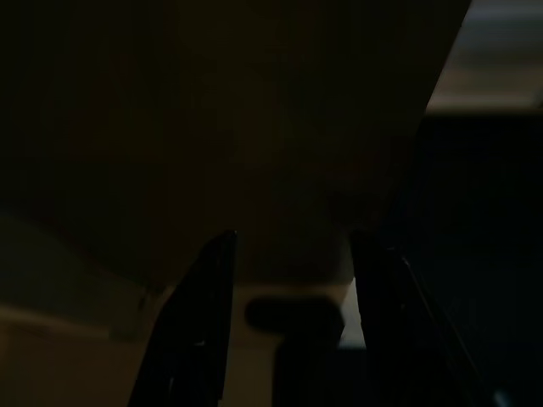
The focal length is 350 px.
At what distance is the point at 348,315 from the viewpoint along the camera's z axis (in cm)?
62.4
